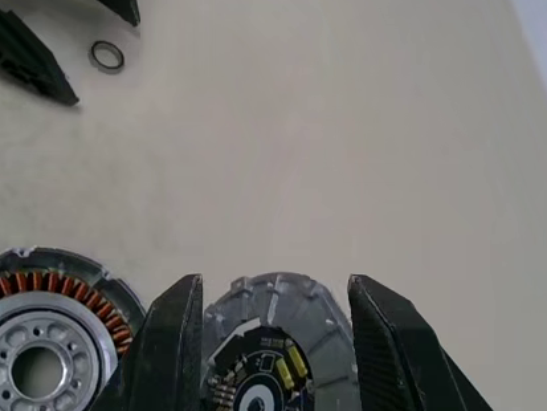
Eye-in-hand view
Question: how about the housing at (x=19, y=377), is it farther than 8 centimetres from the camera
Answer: yes

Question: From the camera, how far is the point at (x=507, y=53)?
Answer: roughly 60.8 centimetres

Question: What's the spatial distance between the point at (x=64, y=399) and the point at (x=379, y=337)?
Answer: roughly 13.8 centimetres

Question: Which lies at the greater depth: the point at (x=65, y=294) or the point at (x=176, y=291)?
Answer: the point at (x=65, y=294)

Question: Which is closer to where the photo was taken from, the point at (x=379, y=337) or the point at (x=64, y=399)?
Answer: the point at (x=379, y=337)

